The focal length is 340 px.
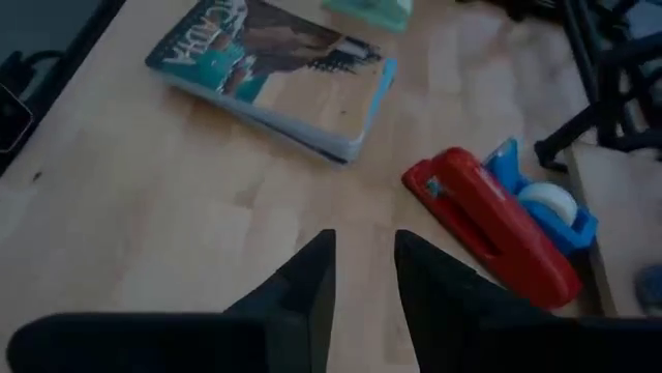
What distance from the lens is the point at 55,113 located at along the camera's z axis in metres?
0.307

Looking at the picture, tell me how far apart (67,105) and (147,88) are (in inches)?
2.76

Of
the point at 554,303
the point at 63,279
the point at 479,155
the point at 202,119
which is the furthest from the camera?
the point at 479,155

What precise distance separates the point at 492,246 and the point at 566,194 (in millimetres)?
82

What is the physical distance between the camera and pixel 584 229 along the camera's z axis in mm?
308

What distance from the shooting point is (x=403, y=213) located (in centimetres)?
33.4

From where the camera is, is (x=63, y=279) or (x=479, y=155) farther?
(x=479, y=155)

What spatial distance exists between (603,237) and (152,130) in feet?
1.444

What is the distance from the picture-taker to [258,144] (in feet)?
1.106

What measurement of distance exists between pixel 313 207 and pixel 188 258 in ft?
0.378

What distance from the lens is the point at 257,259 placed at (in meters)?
0.284

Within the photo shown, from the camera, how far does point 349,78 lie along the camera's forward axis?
36.2 centimetres

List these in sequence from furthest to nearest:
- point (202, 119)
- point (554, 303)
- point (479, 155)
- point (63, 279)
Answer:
point (479, 155) → point (202, 119) → point (554, 303) → point (63, 279)

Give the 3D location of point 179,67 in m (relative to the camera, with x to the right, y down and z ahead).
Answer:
(-0.148, -0.115, 0.320)

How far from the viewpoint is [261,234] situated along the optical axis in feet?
0.967

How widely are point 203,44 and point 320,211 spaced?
20.9 centimetres

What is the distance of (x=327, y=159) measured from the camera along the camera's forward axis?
337 mm

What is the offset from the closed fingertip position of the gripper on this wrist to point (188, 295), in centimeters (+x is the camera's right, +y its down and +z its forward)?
(-12.4, 6.5, 15.1)

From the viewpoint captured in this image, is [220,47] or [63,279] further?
[220,47]

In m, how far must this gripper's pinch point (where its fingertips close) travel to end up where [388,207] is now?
0.229

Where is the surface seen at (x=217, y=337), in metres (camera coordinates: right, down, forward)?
(-0.012, 0.016, 0.035)

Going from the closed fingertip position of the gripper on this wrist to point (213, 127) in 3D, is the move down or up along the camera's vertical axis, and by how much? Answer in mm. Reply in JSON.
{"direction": "up", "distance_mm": 78}

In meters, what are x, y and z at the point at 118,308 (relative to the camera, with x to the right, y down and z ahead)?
(-0.160, 0.089, 0.247)

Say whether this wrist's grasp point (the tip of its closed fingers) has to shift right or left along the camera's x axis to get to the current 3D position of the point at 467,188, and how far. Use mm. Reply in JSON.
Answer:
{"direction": "right", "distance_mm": 107}

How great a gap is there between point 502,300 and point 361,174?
285 millimetres

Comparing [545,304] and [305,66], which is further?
[305,66]

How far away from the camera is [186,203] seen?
0.294 m
